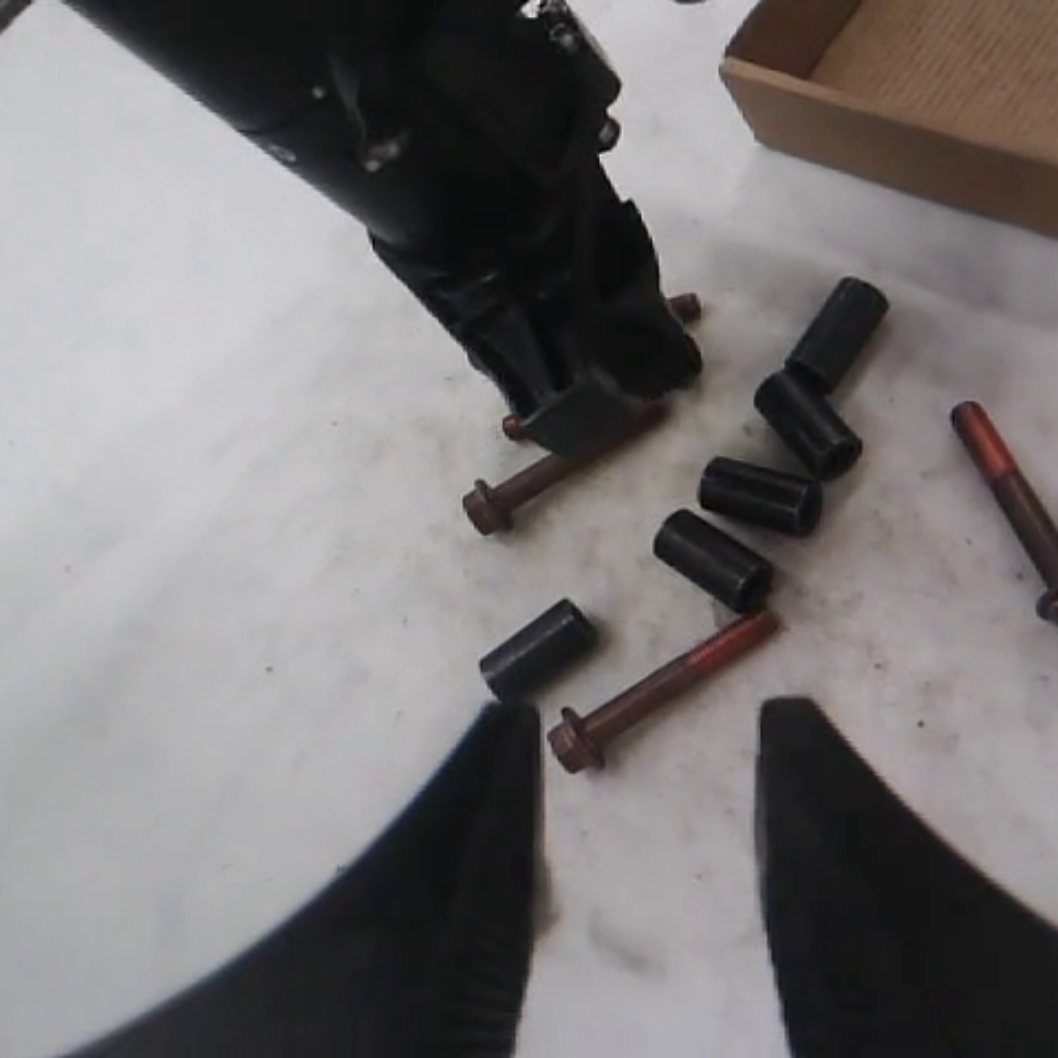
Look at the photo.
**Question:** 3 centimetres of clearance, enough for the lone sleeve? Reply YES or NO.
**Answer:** YES.

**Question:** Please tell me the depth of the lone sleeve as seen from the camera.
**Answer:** 32.7 centimetres.

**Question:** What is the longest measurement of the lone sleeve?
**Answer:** 3.7 centimetres.

